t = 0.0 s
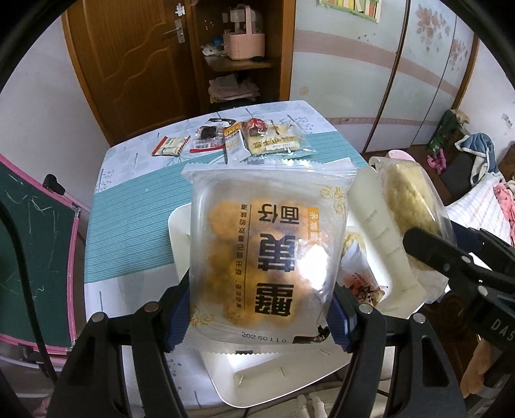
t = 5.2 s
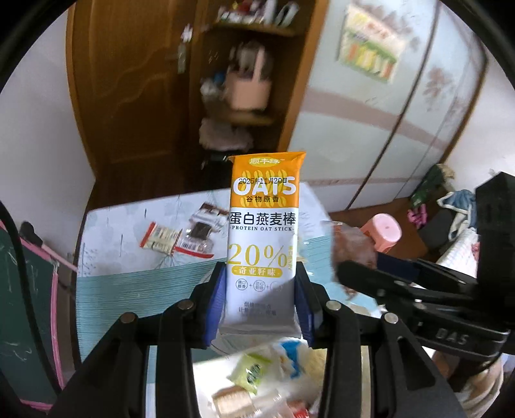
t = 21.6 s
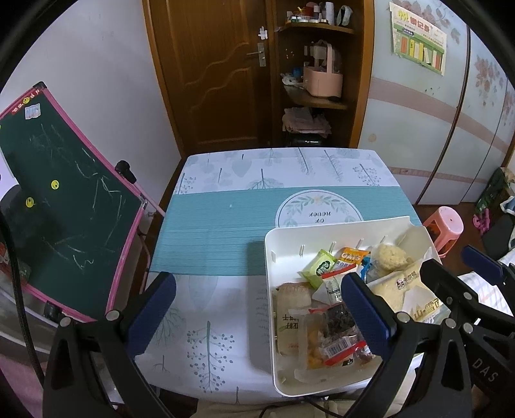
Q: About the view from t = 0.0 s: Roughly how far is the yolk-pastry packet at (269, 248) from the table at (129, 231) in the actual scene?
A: Straight-line distance, the yolk-pastry packet at (269, 248) to the table at (129, 231): 34.2 cm.
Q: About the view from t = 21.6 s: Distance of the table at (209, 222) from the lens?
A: The distance from the camera to the table at (209, 222) is 44.4 cm.
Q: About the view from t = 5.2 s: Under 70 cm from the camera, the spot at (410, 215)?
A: no
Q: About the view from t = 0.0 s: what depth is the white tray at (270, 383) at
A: The white tray at (270, 383) lies at roughly 17.8 cm from the camera.
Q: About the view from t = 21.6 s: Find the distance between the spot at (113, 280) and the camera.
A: The spot at (113, 280) has a depth from the camera of 48.5 cm.
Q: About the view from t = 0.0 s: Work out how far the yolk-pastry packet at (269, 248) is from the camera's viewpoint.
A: The yolk-pastry packet at (269, 248) lies at roughly 8.7 cm from the camera.
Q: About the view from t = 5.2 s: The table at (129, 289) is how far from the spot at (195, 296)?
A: Measured in 3D, the distance from the spot at (195, 296) to the table at (129, 289) is 34.8 cm.
